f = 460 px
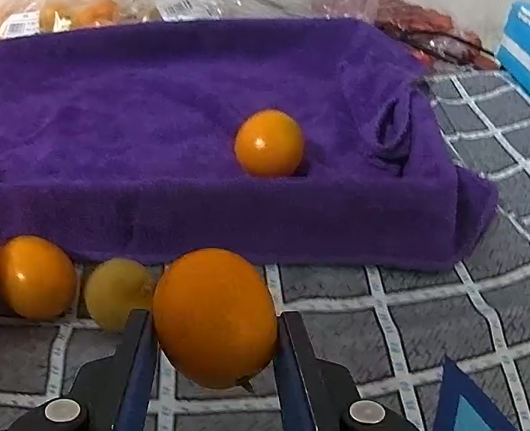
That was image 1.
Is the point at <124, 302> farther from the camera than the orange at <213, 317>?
yep
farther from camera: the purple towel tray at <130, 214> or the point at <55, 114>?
the point at <55, 114>
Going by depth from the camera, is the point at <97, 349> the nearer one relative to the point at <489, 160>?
yep
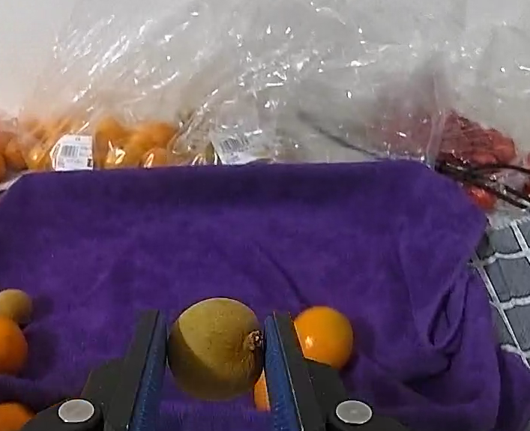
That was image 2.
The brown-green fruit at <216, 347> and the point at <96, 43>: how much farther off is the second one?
about 269 millimeters
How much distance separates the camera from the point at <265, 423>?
about 174 millimeters
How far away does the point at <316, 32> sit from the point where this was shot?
about 312 millimeters
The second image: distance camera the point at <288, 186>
about 339 millimeters
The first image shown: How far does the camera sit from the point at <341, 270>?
about 189 millimeters
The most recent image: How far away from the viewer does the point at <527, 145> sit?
about 361 millimeters
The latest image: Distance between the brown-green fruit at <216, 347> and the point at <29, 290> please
about 230 millimeters
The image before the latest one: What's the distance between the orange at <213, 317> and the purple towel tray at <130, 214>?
about 93 millimeters
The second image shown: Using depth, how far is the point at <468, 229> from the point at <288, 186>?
about 133 millimeters
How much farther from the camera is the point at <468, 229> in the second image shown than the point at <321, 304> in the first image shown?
96 millimeters
